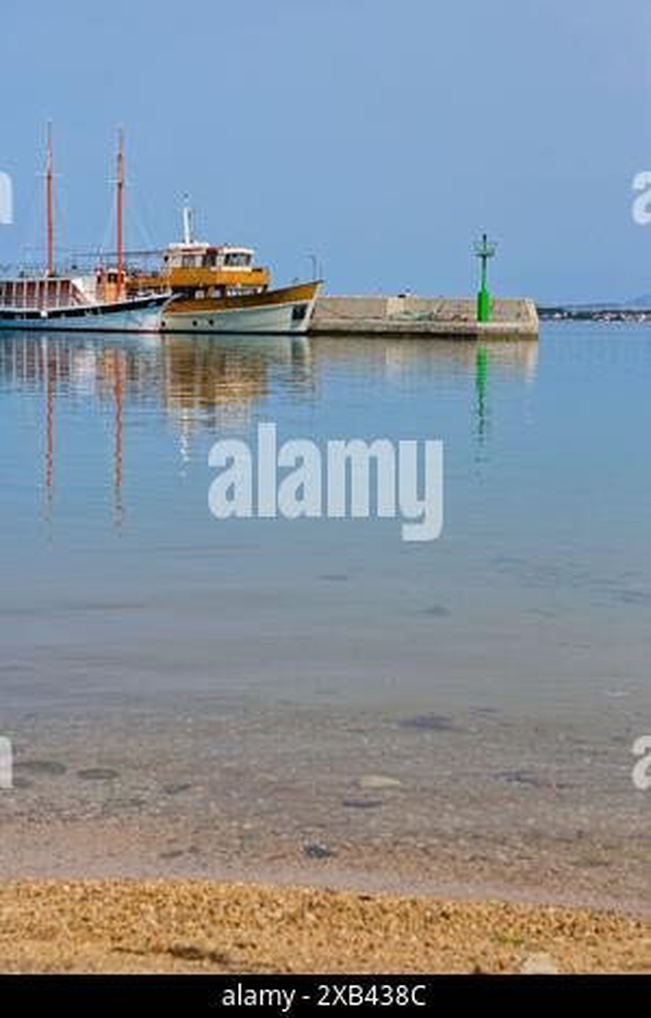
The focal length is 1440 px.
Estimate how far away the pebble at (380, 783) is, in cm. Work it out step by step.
Endpoints: (359, 782), (400, 782)
Real size ≈ 19.4 cm
Size in pixels = 400 - 359 = 41 px
Distance = focal length · real size / size in pixels = 1440 · 19.4 / 41 = 681.4 cm
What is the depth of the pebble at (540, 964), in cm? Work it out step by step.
Endpoints: (520, 968), (560, 968)
Real size ≈ 12.2 cm
Size in pixels = 560 - 520 = 40 px
Distance = focal length · real size / size in pixels = 1440 · 12.2 / 40 = 439.2 cm
